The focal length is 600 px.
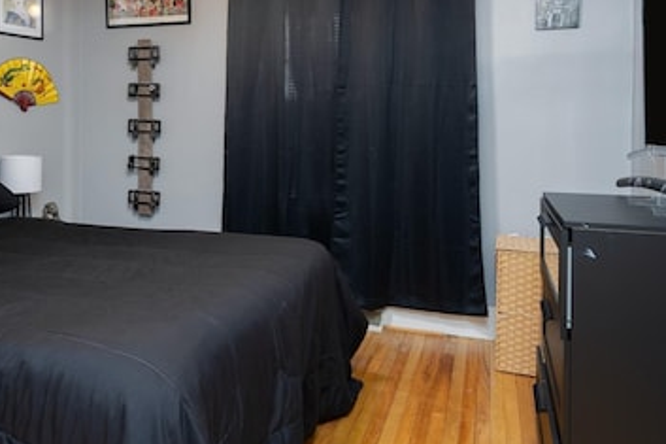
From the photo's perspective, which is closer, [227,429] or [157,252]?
[227,429]

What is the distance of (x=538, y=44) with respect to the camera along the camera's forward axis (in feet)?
11.1

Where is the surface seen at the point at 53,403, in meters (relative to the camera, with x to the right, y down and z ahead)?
(-0.56, 0.36, 1.17)

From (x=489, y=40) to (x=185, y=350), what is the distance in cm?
278

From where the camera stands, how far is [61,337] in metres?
1.27

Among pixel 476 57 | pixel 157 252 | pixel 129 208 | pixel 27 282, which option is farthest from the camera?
pixel 129 208

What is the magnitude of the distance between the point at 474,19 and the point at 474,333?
179cm

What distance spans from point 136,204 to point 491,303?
7.85 feet

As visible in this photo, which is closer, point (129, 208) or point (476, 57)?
point (476, 57)

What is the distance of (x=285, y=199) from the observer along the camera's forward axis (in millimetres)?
3697

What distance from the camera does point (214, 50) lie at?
383 centimetres

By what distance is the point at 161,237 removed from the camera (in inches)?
98.3

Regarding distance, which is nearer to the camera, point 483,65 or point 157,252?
point 157,252

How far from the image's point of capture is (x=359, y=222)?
3603mm

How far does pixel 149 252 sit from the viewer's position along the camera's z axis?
7.13ft

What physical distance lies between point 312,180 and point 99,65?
180 cm

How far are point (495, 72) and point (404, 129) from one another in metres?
0.60

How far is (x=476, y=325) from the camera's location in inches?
145

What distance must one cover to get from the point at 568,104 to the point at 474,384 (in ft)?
5.18

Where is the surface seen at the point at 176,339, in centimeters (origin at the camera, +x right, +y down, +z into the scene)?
(-36, 26, 134)

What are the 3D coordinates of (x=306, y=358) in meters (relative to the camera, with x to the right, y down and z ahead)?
(-0.10, 0.45, 2.09)

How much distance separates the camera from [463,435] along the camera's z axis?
8.23 ft

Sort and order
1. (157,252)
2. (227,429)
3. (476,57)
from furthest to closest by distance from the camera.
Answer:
(476,57) > (157,252) > (227,429)
